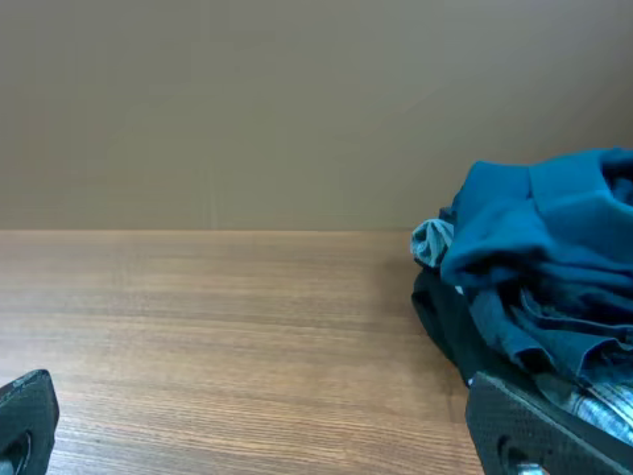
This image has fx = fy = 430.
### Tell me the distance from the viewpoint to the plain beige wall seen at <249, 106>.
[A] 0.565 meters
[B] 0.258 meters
A

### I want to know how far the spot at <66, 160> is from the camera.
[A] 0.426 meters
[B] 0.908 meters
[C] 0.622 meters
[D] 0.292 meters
C

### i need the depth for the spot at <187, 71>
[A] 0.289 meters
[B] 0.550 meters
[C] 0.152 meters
B

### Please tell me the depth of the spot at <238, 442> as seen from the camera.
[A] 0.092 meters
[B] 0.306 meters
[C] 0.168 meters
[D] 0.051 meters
B

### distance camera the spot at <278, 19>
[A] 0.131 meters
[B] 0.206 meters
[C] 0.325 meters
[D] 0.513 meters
D

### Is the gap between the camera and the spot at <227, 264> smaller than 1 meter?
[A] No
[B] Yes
B

